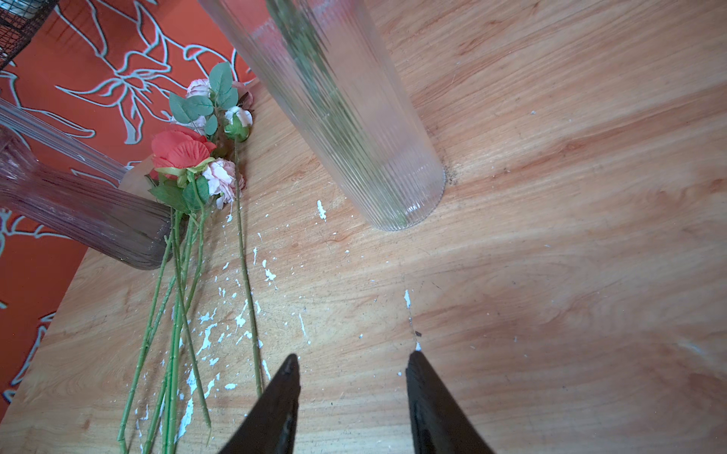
Input: Suppose the vase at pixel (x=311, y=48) were placed in the red bloom's spot. Would it appear larger in the camera image than it does now?
Output: no
Input: If the red bloom is the target, which direction of camera turn would correct the aim, left or right?
Output: left
Input: Within the frame, could more equal-width items be lined up side by side to the right of the red bloom than to its left?
Output: yes
